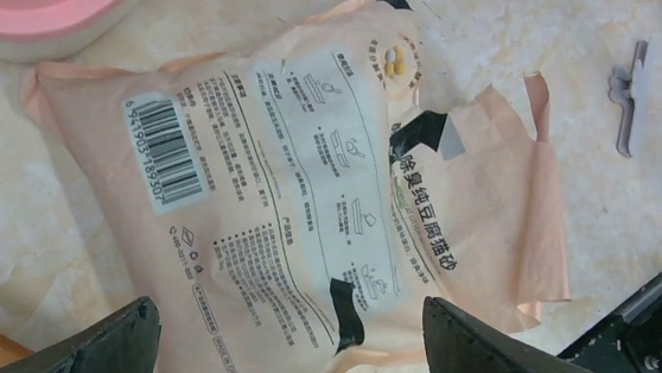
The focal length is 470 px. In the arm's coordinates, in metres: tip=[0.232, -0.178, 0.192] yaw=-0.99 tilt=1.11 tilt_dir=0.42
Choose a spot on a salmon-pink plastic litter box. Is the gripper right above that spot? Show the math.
Salmon-pink plastic litter box: at (23, 12)
Spot straight below the gripper: (230, 328)
Gap right in the picture ≈ -0.114 m
Gap up in the picture ≈ 0.151 m
Picture right, in the arm's axes = (cos(yaw), sin(yaw)) = (cos(-0.99), sin(-0.99)) = (0.549, -0.836)
Picture up, in the arm's axes = (-sin(yaw), cos(yaw)) = (0.836, 0.549)
Move = gap right × picture right + gap up × picture up = -0.114 × (0.549, -0.836) + 0.151 × (0.836, 0.549) = (0.064, 0.178) m
Goal = tip + move = (0.232, -0.178) + (0.064, 0.178) = (0.296, 0.000) m
Distance to move = √(0.064² + 0.178²) = 0.189 m
Lined up (within 0.02 m)? 0.189 ≥ 0.02, so no
